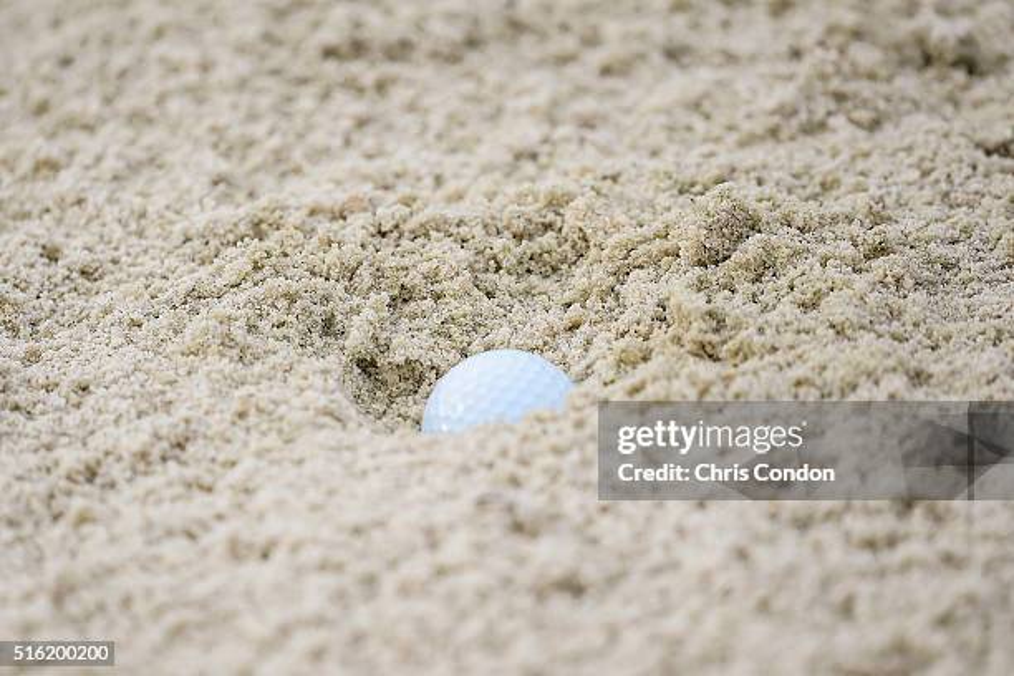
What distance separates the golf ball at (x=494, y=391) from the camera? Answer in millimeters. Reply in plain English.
It's 385 millimeters away.
